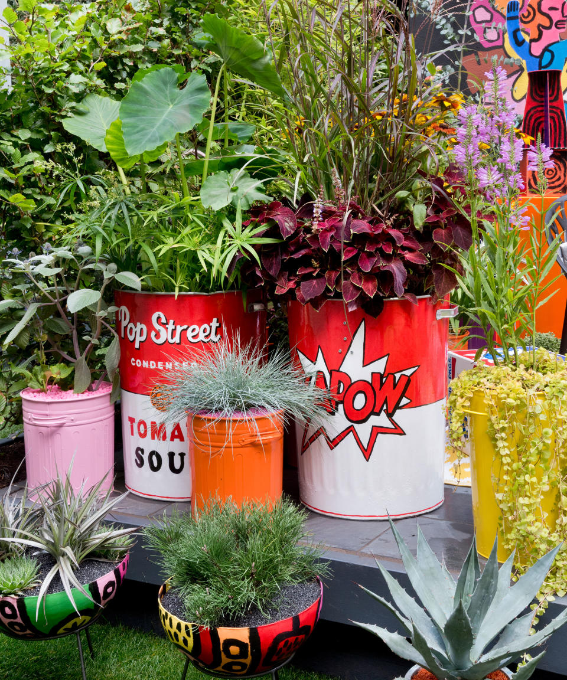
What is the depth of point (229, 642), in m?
1.660
